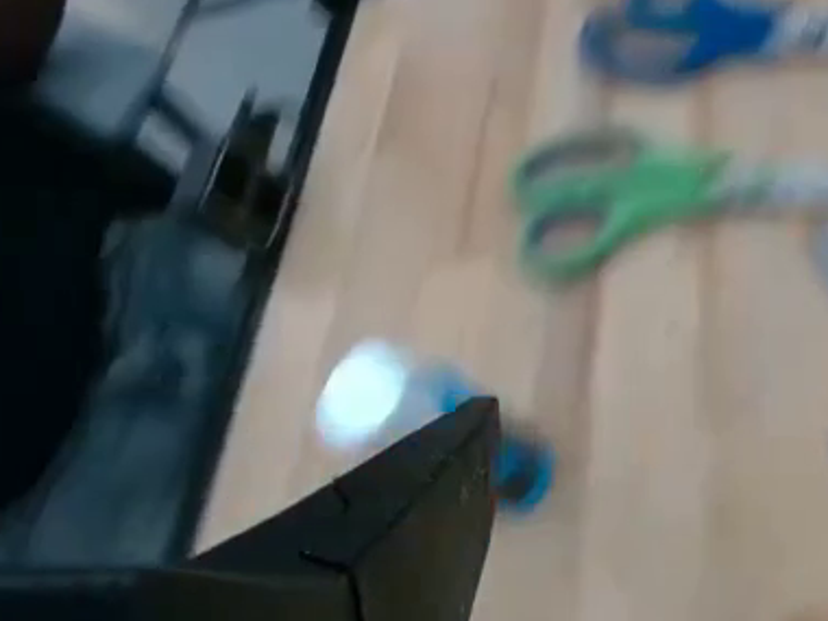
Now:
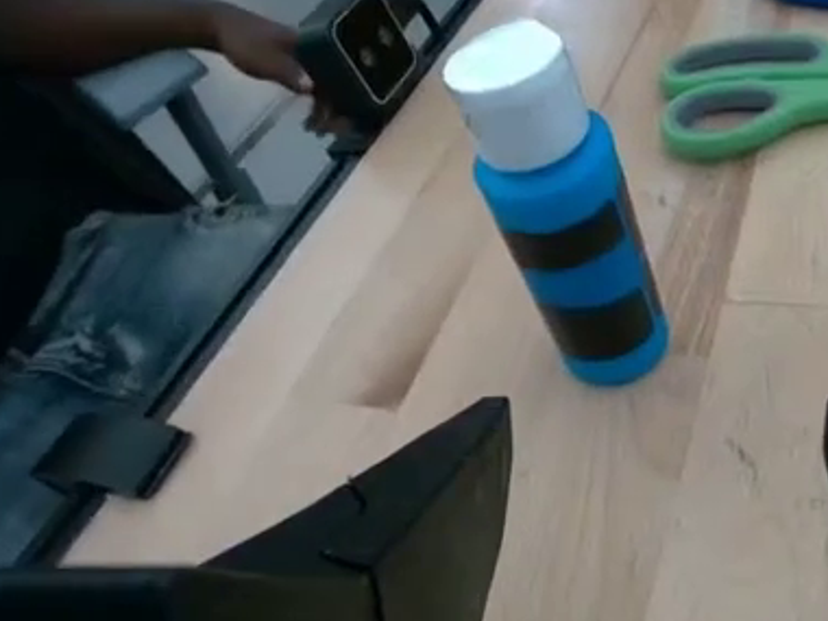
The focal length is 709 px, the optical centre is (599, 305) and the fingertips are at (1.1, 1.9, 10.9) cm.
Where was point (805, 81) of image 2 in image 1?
[631, 186]
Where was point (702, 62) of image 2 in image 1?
[544, 165]
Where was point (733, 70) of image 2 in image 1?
[570, 180]
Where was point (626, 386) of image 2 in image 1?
[530, 510]
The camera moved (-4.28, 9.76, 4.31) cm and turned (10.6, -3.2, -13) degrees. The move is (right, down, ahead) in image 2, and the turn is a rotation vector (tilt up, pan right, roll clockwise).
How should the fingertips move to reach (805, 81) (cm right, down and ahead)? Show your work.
Match in image 1: (631, 186)
Lens distortion: small
With the camera's turn undone = (631, 186) rotated by (-10.6, 3.2, 13) degrees = (681, 332)
Shift in y = 332 - 81 = 251 px
Pixels from centre = 332 - 305 = 27 px
Depth = (focal length * move down - pixels from centre * move ahead) / shift = (709 * 9.76 - 27 * 4.31) / 251 = (6919.84 - 116.37) / 251 = 6803.47 / 251 = 27.1 cm
Right of the camera = (x - centre x) * depth / focal length = (805 - 599) * 27.1 / 709 = 7.9 cm
Down from the camera = (y - centre y) * depth / focal length = (81 - 305) * 27.1 / 709 = -8.6 cm
From the fingertips = (right, down, depth) - fingertips = (7.9, -8.6, 27.1) - (1.1, 1.9, 10.9) = (6.8, -10.5, 16.2) cm
Would closing now pinch that exact spot? no
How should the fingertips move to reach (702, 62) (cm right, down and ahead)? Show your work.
Match in image 1: (544, 165)
Lens distortion: small
With the camera's turn undone = (544, 165) rotated by (-10.6, 3.2, 13) degrees = (602, 293)
Shift in y = 293 - 62 = 231 px
Pixels from centre = 293 - 305 = -12 px
Depth = (focal length * move down - pixels from centre * move ahead) / shift = (709 * 9.76 - (-12) * 4.31) / 231 = (6919.84 - (-51.72)) / 231 = 6971.56 / 231 = 30.2 cm
Right of the camera = (x - centre x) * depth / focal length = (702 - 599) * 30.2 / 709 = 4.4 cm
Down from the camera = (y - centre y) * depth / focal length = (62 - 305) * 30.2 / 709 = -10.4 cm
From the fingertips = (right, down, depth) - fingertips = (4.4, -10.4, 30.2) - (1.1, 1.9, 10.9) = (3.3, -12.3, 19.3) cm
Would closing now pinch that exact spot? no
